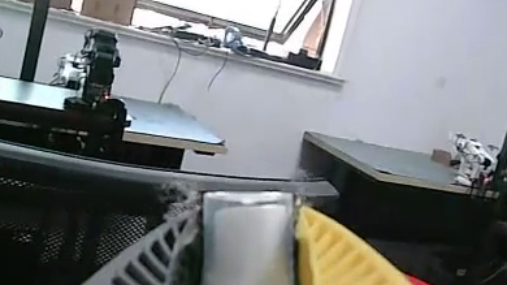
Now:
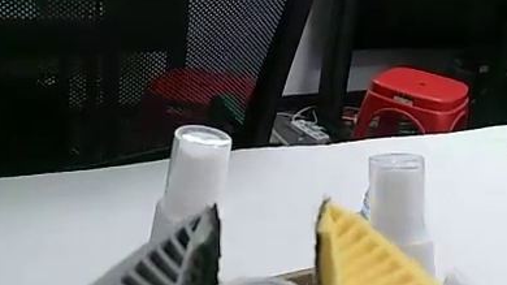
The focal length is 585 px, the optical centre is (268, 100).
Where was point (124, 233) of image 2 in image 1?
out of view
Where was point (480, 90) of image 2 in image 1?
out of view
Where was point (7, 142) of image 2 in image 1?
out of view
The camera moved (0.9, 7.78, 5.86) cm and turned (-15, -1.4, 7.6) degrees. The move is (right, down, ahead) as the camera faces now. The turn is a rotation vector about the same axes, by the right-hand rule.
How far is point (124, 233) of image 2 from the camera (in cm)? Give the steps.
Match in image 1: out of view, so can't triangulate
Estimated depth ≈ 41.1 cm
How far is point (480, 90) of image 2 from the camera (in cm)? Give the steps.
Match in image 1: out of view, so can't triangulate
Estimated depth ≈ 262.6 cm
